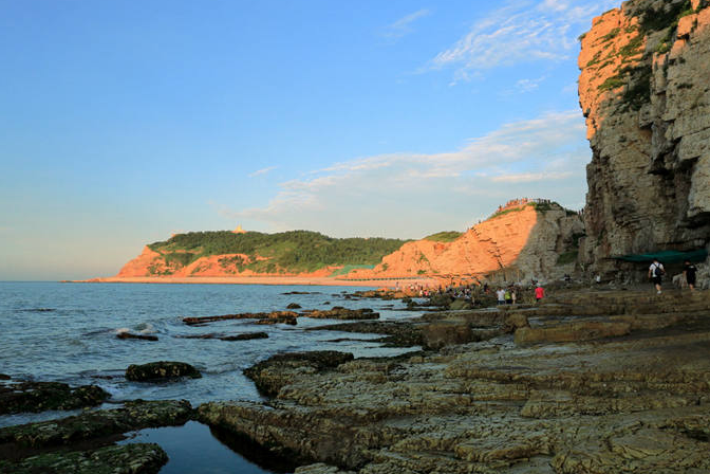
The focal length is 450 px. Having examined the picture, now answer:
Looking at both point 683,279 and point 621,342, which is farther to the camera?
point 683,279

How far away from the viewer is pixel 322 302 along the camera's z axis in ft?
230

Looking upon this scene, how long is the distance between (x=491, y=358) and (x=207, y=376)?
10.3 metres

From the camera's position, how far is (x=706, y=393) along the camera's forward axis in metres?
6.97

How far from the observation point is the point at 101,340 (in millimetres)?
26686

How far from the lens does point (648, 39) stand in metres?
34.9

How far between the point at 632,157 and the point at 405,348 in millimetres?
27017

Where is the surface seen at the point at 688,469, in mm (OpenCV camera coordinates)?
(3636, 2527, 4694)

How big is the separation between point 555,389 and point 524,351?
4.20m

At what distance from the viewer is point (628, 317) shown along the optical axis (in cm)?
1471

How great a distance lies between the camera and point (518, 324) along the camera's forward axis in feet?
63.6

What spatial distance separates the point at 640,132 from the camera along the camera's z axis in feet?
113

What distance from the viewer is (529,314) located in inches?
836

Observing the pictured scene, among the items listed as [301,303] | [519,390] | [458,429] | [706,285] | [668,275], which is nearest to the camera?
[458,429]

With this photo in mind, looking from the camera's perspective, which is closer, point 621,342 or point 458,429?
point 458,429

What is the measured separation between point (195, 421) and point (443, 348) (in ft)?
34.2

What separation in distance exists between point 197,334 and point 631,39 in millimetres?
44514

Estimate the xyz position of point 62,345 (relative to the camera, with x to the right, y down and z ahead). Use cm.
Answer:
(-1541, 573, 2454)

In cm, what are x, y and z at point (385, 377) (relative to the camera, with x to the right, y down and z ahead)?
(80, 361, 1151)

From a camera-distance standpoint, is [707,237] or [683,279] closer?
[683,279]

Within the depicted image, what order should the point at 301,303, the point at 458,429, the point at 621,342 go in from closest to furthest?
1. the point at 458,429
2. the point at 621,342
3. the point at 301,303

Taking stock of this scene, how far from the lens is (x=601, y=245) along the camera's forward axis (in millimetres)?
41121

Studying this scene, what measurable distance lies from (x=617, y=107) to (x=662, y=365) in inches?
1395
